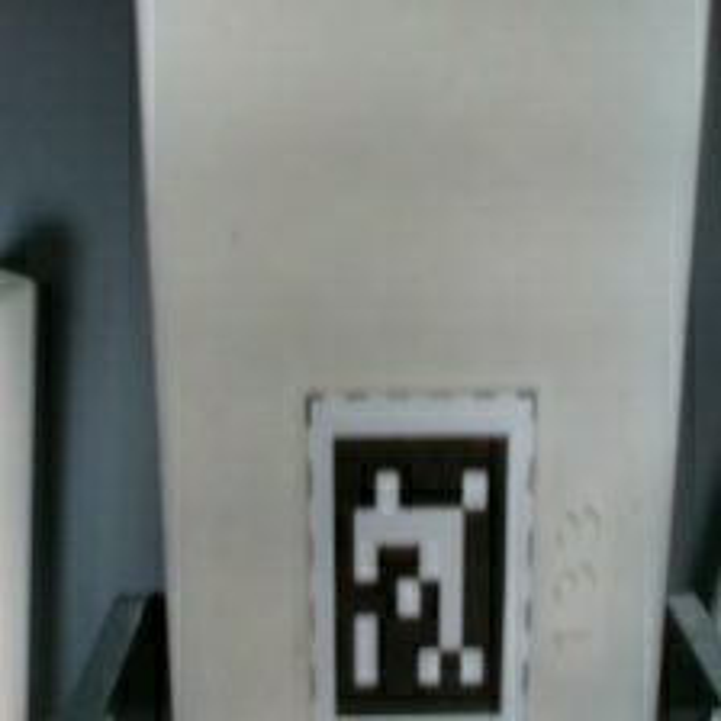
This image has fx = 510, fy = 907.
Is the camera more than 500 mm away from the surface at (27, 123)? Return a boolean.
false
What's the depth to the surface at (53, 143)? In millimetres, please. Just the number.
217
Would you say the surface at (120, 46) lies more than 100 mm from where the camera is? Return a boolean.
true
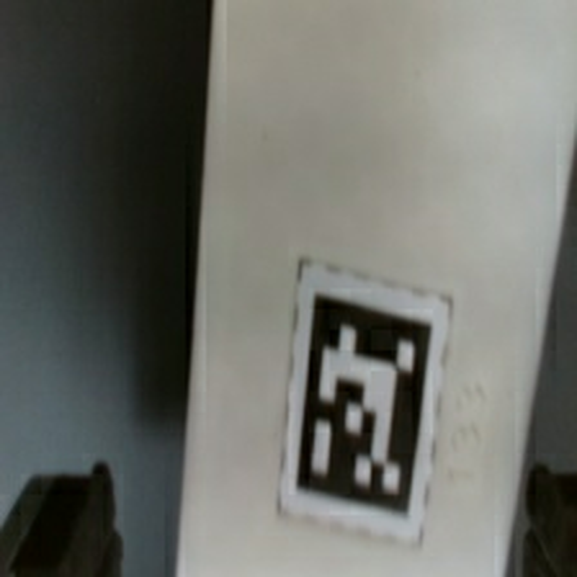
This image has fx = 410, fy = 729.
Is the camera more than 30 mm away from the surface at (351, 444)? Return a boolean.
true
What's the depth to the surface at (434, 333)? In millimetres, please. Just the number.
71
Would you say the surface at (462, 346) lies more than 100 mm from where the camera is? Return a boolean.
false
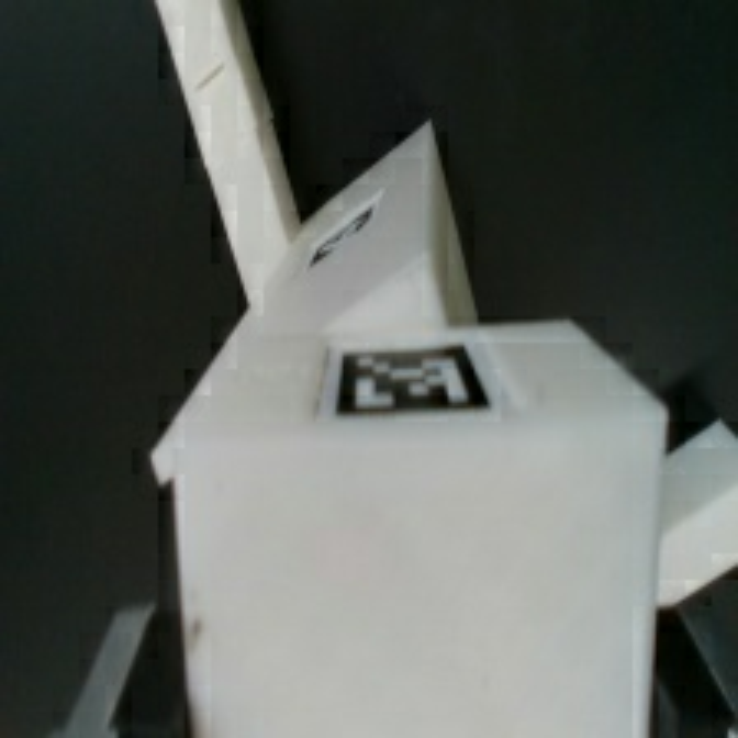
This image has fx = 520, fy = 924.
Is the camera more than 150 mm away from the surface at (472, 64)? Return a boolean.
true
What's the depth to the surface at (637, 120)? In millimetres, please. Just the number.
214
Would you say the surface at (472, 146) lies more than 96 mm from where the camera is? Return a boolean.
true
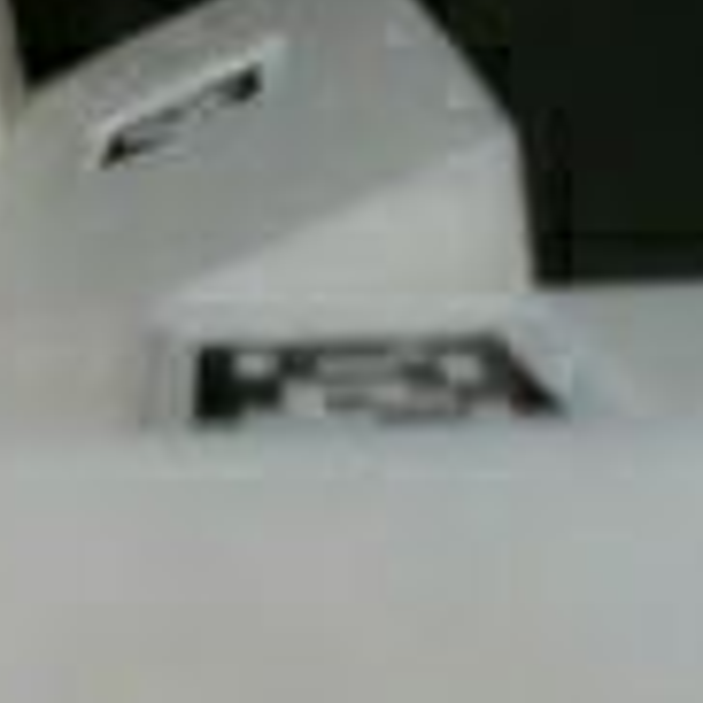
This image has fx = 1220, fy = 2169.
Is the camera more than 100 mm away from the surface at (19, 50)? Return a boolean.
true
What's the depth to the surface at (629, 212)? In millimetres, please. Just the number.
232
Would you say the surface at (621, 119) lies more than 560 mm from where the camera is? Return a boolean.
false
